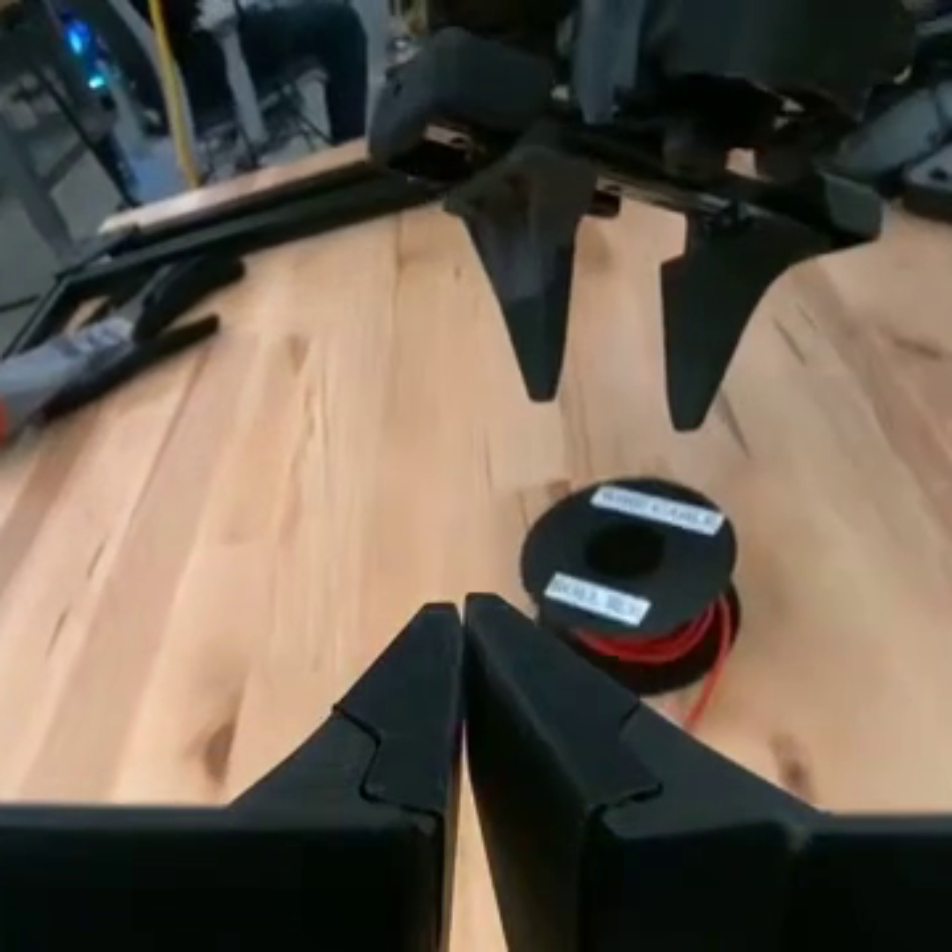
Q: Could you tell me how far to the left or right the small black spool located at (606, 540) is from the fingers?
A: That's 6.0 cm to the right.
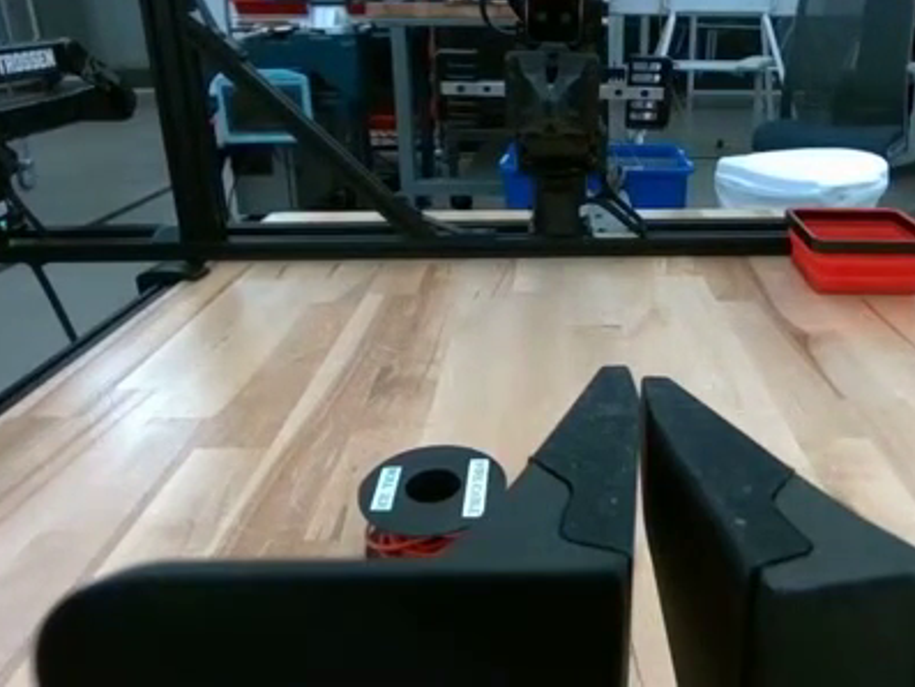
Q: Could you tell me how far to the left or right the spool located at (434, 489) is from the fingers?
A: That's 7.4 cm to the left.
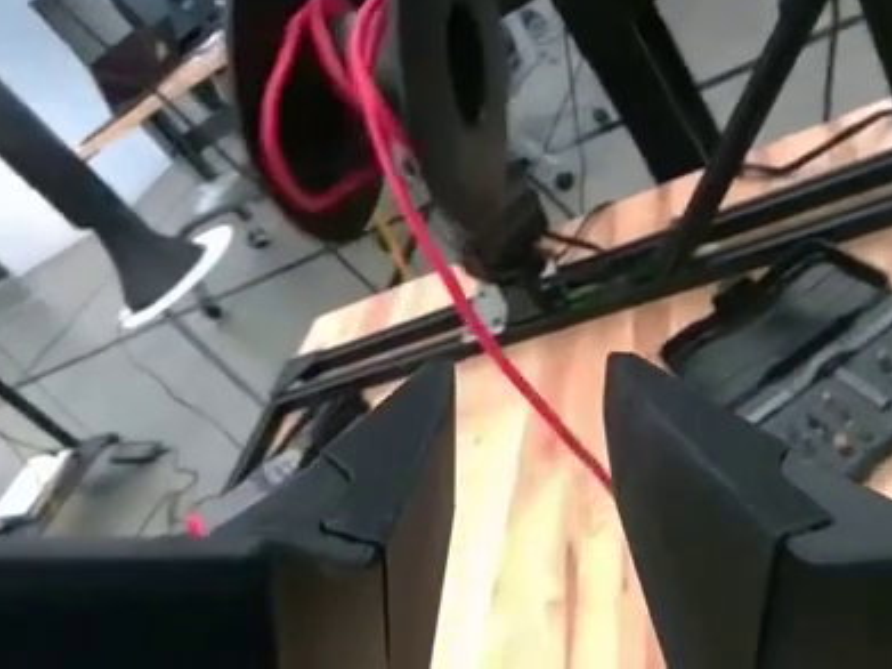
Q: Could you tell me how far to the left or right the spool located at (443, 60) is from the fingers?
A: That's 1.6 cm to the left.
